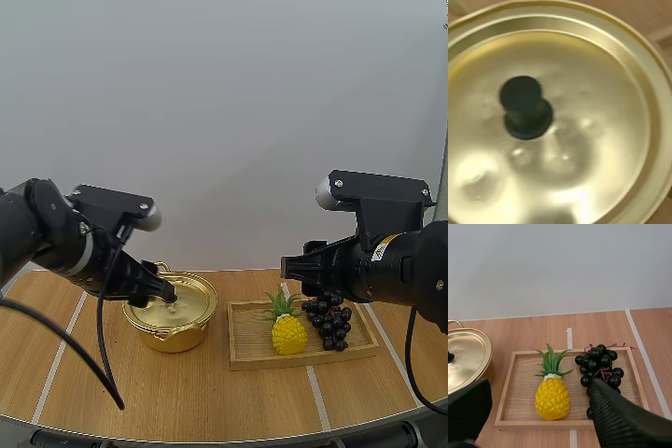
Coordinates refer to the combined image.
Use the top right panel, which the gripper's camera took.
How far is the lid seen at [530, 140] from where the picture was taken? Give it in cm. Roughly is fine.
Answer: 23 centimeters.
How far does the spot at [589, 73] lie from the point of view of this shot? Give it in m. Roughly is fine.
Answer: 0.26 meters.
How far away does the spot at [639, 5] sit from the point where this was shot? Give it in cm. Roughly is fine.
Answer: 37 centimeters.
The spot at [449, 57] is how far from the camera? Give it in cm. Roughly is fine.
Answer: 27 centimeters.
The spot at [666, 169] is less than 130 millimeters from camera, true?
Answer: No.
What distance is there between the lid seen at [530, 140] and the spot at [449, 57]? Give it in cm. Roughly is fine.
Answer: 8 centimeters.
